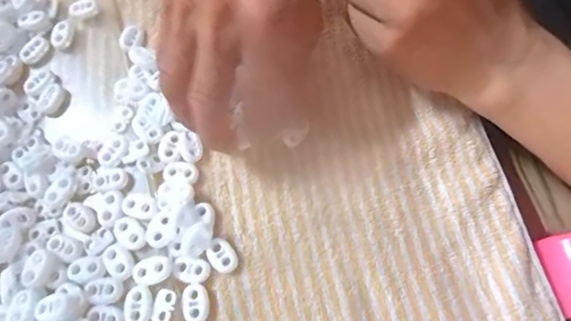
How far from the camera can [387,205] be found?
280 millimetres

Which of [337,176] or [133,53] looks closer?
[337,176]

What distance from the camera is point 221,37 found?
0.745 ft

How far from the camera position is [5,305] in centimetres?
26.8

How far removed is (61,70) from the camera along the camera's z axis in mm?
342

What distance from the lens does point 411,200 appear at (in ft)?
0.920

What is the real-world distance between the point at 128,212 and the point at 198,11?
0.128 metres

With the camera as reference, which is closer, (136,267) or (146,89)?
(136,267)

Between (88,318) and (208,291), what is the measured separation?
0.219 ft

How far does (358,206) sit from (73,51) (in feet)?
0.774

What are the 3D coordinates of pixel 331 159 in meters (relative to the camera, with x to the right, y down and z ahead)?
(0.031, -0.001, 0.293)

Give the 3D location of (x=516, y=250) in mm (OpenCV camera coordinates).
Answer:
(137, 53, 262)

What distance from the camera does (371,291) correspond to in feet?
0.860

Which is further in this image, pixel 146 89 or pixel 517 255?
pixel 146 89

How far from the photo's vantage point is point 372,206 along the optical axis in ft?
0.922

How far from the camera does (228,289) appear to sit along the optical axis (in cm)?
27.0

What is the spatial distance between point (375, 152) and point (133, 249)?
160 millimetres

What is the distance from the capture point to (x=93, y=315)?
0.262 meters

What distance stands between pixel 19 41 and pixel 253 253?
234 mm

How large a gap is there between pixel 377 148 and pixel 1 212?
0.241 m

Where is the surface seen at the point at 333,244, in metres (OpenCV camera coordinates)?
(0.030, 0.051, 0.275)
